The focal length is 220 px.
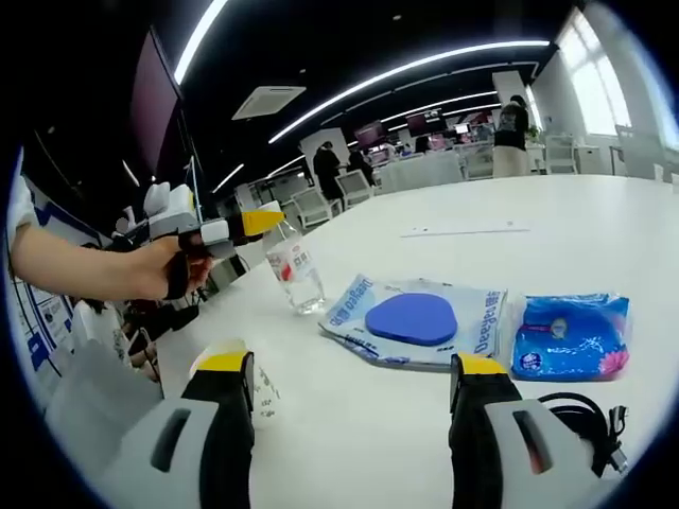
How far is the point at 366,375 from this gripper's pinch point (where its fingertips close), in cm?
9.3

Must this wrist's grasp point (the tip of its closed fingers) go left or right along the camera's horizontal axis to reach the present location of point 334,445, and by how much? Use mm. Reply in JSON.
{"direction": "left", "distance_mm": 23}

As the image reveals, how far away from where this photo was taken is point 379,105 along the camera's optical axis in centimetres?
457.9

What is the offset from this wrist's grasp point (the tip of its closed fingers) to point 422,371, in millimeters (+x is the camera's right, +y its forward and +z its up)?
(56, 52, -49)

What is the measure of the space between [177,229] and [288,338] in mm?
211

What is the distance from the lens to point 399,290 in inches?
11.58

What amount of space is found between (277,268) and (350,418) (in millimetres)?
222

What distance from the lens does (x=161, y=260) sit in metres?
0.19

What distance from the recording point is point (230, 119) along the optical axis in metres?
2.82

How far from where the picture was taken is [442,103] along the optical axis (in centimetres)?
404.1

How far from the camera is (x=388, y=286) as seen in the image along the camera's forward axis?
1.017ft

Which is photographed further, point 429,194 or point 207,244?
point 429,194

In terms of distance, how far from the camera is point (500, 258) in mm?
290

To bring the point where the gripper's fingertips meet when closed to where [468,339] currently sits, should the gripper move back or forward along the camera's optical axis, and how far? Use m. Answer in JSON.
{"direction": "forward", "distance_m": 0.053}

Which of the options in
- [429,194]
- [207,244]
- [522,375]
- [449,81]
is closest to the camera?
[522,375]

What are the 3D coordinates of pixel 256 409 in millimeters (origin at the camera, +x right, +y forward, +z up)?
(-80, 148, -131)

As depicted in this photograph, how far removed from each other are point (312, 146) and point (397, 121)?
2.21m

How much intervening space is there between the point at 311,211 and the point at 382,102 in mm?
3654

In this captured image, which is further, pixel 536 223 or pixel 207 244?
pixel 536 223

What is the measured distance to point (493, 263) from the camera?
285 millimetres

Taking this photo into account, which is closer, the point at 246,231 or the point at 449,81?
the point at 246,231

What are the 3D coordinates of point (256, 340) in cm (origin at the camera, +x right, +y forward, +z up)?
(-14.6, 31.2, -13.0)

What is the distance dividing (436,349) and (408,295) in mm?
95

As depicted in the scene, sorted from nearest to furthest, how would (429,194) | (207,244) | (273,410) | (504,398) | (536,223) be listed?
1. (504,398)
2. (273,410)
3. (207,244)
4. (536,223)
5. (429,194)

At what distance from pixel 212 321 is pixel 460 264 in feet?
1.68

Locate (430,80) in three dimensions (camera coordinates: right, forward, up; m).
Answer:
(1.807, 3.580, 4.002)

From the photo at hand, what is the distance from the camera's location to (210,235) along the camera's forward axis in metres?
0.21
